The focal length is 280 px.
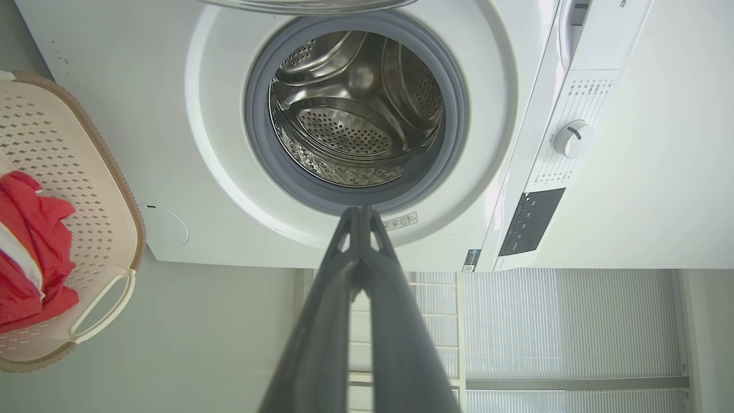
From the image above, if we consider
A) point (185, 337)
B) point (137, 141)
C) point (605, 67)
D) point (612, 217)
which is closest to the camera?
point (605, 67)

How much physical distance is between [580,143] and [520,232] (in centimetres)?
19.5

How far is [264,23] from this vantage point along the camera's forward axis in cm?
36.9

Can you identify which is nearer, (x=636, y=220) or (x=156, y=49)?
(x=156, y=49)

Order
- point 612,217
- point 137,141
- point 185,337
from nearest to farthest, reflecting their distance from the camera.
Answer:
point 137,141, point 612,217, point 185,337

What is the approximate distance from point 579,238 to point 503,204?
0.840 feet

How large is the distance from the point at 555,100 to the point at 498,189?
0.513 ft

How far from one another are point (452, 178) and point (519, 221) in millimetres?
164

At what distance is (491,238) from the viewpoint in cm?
54.3

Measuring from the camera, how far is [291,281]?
1.675 metres

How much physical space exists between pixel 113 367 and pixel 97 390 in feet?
0.148

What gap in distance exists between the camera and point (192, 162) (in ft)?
1.550

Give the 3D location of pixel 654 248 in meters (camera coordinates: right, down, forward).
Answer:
(0.665, 0.118, 0.617)

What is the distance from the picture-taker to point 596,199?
1.746 feet

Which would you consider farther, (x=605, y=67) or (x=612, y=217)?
(x=612, y=217)

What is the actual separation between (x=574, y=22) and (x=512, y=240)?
0.371 meters

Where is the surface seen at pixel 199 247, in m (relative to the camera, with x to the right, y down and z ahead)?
(-0.354, 0.106, 0.595)

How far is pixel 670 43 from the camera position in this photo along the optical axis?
0.368m

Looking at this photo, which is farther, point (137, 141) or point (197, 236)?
point (197, 236)

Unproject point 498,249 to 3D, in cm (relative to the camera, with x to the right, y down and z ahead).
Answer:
(26.7, 10.3, 56.1)

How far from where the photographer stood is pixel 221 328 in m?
0.940

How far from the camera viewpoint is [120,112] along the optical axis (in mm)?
429

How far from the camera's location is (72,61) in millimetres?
387
